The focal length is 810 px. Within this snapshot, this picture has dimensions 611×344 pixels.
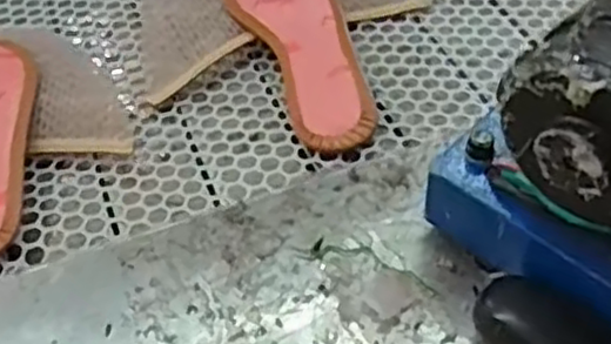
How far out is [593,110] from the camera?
1.027ft

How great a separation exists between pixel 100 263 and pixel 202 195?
0.275 feet

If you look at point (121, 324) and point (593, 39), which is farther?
point (121, 324)

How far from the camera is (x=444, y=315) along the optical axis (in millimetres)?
417

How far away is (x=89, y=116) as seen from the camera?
556 millimetres

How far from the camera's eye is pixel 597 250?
0.378m

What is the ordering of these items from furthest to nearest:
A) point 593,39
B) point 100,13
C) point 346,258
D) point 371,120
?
point 100,13 → point 371,120 → point 346,258 → point 593,39

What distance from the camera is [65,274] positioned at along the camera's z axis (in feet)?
1.442

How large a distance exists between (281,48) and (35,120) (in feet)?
0.582

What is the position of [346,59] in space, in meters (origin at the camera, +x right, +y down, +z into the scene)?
(0.028, -0.077, 0.557)

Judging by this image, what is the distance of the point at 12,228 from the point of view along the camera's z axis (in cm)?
48.2

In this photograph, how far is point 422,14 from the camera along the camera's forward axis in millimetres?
617

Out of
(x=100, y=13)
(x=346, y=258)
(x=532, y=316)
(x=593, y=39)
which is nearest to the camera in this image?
(x=593, y=39)

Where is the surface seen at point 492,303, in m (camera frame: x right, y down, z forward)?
(0.092, 0.065, 0.404)

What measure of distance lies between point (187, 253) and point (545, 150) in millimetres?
205

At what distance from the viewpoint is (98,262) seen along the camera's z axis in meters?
0.441

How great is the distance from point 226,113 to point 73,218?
5.12 inches

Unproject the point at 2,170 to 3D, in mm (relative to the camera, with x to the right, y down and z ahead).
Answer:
(-193, -1, 509)

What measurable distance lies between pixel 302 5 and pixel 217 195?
17.6 cm

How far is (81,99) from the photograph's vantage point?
1.861 ft

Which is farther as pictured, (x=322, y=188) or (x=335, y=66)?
(x=335, y=66)

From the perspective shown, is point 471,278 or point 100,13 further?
point 100,13

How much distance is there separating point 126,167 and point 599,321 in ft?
0.980
